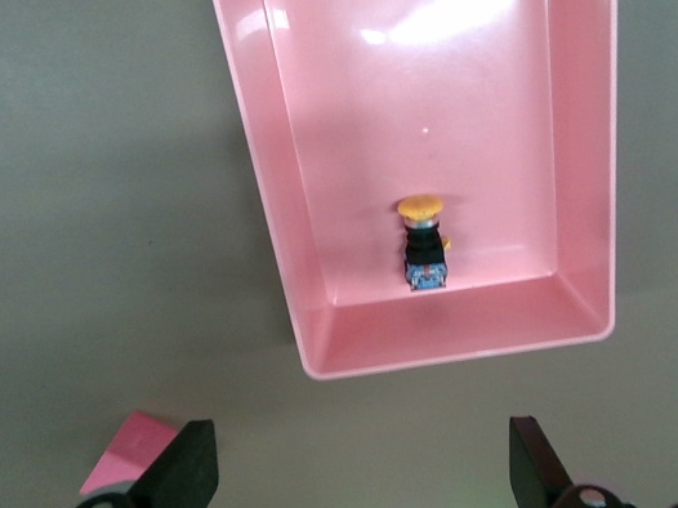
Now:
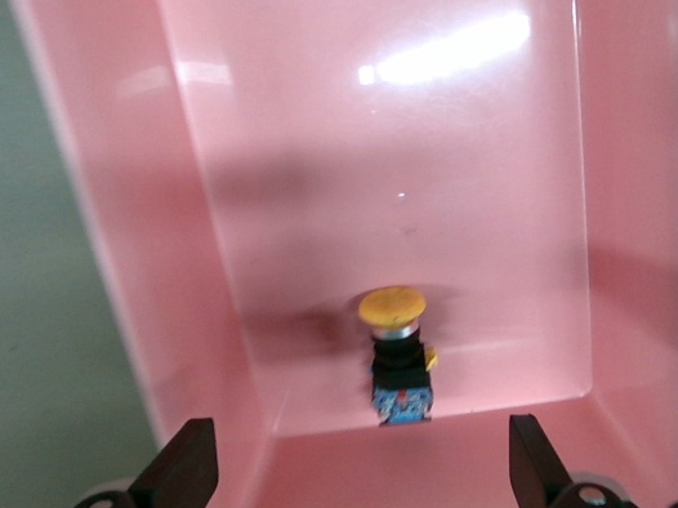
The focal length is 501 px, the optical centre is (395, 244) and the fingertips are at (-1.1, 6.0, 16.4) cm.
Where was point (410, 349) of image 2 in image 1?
[432, 236]
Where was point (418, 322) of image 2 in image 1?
[438, 218]
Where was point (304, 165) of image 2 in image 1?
[360, 110]
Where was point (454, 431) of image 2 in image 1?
[461, 297]
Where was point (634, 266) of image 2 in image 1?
[581, 177]
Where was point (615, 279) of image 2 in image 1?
[569, 190]
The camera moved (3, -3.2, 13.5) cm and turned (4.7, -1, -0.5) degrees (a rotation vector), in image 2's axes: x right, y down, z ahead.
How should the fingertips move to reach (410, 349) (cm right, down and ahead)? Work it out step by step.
Match in image 1: (432, 236)
Lens distortion: small
Corrected for the turn = (432, 236) rotated by (-4.7, 1, 0.5) degrees = (441, 278)
Disparity in y = 278 − 349 = -71 px
Pixels from centre = 278 − 244 = 34 px
Depth = (focal length × move down − pixels from centre × move ahead) / disparity = (501 × (-3.2) − 34 × 13.5) / (-71) = (-1603.2 − 459) / (-71) = -2062.2 / (-71) = 29.0 cm
Right of the camera = (x − centre x) × depth / focal length = (410 − 395) × 29.0 / 501 = 0.9 cm
Down from the camera = (y − centre y) × depth / focal length = (349 − 244) × 29.0 / 501 = 6.1 cm
From the fingertips = (right, down, depth) − fingertips = (0.9, 6.1, 29.0) − (-1.1, 6.0, 16.4) = (2.0, 0.1, 12.6) cm
Between the fingers? no
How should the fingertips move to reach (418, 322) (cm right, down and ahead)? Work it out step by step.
Match in image 1: (438, 218)
Lens distortion: small
Corrected for the turn = (438, 218) rotated by (-4.7, 1, 0.5) degrees = (447, 260)
Disparity in y = 260 − 322 = -62 px
Pixels from centre = 260 − 244 = 16 px
Depth = (focal length × move down − pixels from centre × move ahead) / disparity = (501 × (-3.2) − 16 × 13.5) / (-62) = (-1603.2 − 216) / (-62) = -1819.2 / (-62) = 29.3 cm
Right of the camera = (x − centre x) × depth / focal length = (418 − 395) × 29.3 / 501 = 1.3 cm
Down from the camera = (y − centre y) × depth / focal length = (322 − 244) × 29.3 / 501 = 4.6 cm
From the fingertips = (right, down, depth) − fingertips = (1.3, 4.6, 29.3) − (-1.1, 6.0, 16.4) = (2.4, -1.4, 12.9) cm
Between the fingers? no
